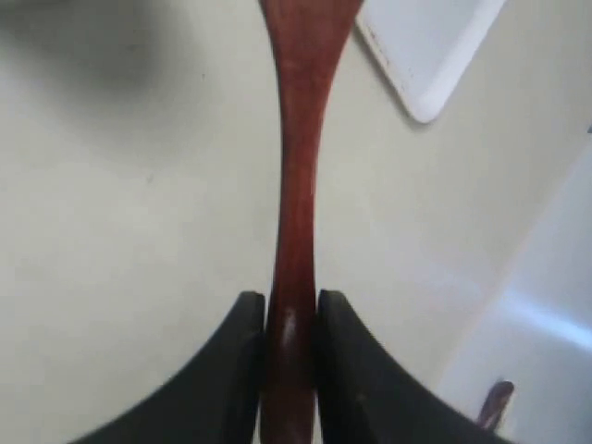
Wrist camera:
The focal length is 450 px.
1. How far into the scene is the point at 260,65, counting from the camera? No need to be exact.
0.26m
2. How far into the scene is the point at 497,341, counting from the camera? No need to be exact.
0.62m
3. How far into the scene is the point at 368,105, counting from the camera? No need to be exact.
0.33m
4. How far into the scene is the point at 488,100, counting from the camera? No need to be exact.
0.44m
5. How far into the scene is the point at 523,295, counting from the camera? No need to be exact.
0.64m
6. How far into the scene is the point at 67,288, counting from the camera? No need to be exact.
0.22m
